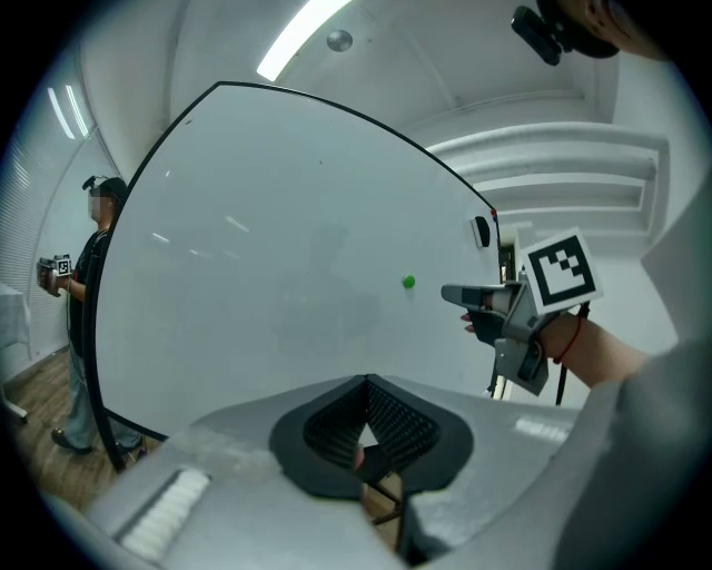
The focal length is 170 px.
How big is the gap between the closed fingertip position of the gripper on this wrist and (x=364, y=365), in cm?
23.1

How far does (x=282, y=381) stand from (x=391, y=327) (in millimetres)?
236

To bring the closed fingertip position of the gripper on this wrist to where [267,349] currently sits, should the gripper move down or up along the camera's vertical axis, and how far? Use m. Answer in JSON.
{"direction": "down", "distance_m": 0.049}

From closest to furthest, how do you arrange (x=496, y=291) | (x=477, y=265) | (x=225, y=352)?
(x=496, y=291), (x=225, y=352), (x=477, y=265)

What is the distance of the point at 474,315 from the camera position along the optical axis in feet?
0.700

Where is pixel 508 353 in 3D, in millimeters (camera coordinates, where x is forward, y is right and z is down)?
(148, 171, 76)

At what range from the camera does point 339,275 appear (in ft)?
1.034

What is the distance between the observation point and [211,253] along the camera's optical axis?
0.741 feet

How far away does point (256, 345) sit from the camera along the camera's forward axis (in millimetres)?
244

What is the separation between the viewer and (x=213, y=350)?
213 mm

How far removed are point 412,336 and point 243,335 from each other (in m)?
0.342

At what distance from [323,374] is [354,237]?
0.894 ft

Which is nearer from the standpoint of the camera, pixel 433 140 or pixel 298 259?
pixel 298 259

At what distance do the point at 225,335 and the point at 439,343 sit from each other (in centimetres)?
47.4

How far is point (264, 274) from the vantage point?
0.856ft

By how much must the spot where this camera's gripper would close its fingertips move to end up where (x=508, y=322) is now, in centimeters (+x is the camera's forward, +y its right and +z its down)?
(2.8, 14.5, -1.8)

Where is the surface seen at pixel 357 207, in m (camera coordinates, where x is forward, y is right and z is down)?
(0.345, -0.005, -0.175)

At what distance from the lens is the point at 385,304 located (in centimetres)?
35.0

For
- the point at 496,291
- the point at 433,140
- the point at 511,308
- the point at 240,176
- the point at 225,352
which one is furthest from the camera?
the point at 433,140

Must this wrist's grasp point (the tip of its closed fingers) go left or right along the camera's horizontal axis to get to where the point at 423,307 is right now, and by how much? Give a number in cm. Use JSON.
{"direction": "right", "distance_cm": 14.6}

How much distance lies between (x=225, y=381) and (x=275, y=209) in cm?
31.5

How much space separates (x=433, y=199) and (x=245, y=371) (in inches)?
24.52

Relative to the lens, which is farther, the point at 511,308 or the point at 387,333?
the point at 387,333

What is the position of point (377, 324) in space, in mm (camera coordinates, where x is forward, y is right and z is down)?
(338, 36, 76)

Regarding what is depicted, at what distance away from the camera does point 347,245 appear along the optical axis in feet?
1.075

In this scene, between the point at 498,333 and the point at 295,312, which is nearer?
the point at 498,333

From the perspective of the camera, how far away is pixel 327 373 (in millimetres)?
286
